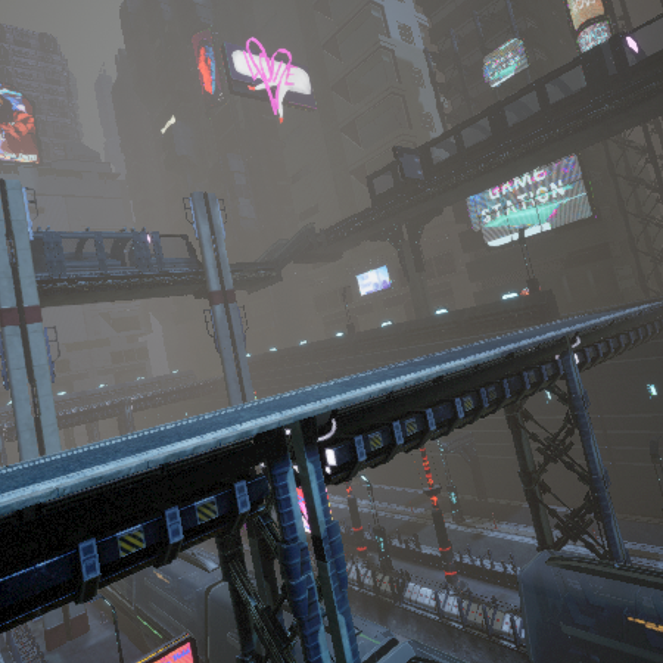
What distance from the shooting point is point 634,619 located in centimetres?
1422

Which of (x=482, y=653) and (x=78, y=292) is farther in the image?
(x=78, y=292)

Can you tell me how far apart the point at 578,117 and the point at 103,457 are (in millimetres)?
32692

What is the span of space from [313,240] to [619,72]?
84.0 ft

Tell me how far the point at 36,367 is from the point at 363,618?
75.1 feet

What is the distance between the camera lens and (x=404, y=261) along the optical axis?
4270 centimetres

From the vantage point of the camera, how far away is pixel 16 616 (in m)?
6.28

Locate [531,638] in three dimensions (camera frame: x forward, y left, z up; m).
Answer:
(16.42, -6.31, -9.85)

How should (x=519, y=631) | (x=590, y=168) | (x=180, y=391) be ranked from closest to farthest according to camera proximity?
1. (x=519, y=631)
2. (x=590, y=168)
3. (x=180, y=391)

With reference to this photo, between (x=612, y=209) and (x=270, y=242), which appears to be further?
(x=270, y=242)

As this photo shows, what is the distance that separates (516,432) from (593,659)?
7633mm

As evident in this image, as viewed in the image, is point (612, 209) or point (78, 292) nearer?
point (78, 292)

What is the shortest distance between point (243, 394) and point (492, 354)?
24.7 meters

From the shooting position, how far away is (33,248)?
32.0 meters

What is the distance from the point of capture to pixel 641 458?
29.6 metres

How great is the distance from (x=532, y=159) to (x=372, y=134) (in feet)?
98.4

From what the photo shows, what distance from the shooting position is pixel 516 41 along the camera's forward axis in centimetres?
3969

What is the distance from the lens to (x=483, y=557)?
92.3 feet

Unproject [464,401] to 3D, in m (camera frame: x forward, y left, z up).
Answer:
(13.91, -3.69, -1.94)

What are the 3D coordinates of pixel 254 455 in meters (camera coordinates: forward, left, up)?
(8.69, 1.46, -2.28)

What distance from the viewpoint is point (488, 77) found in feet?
137

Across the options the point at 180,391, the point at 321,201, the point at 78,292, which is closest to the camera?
the point at 78,292

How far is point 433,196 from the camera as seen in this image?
124 feet
